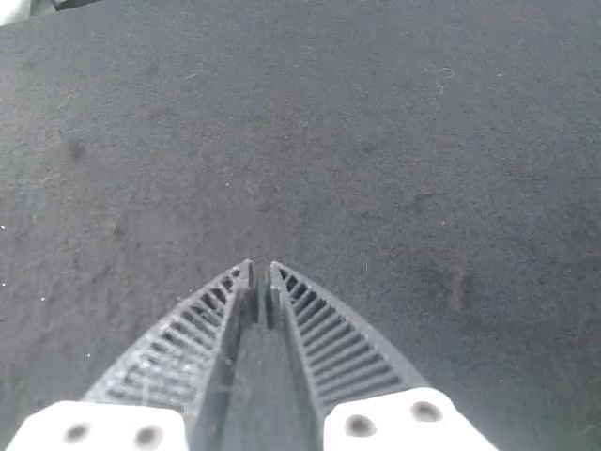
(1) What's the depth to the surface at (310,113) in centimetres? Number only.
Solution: 26.9
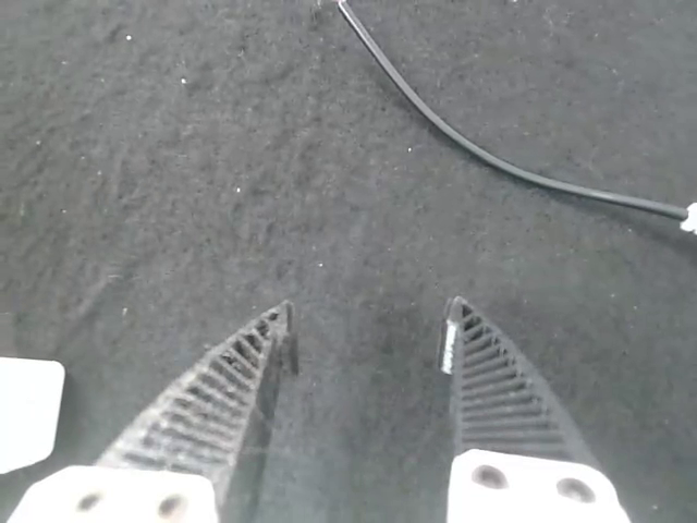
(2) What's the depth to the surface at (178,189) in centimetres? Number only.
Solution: 16.6
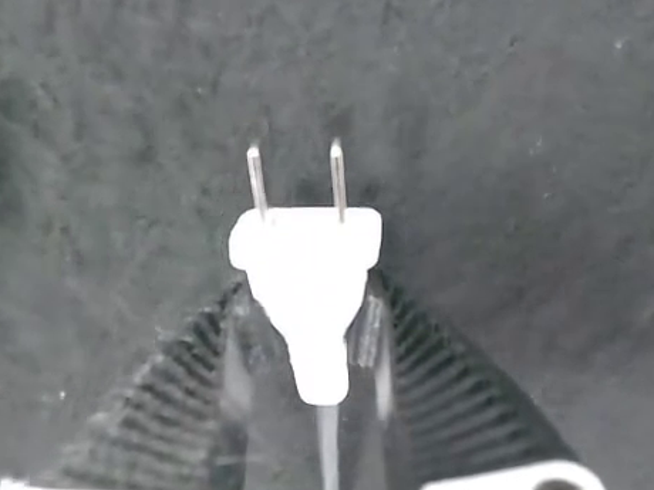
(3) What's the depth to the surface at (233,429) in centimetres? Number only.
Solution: 9.2
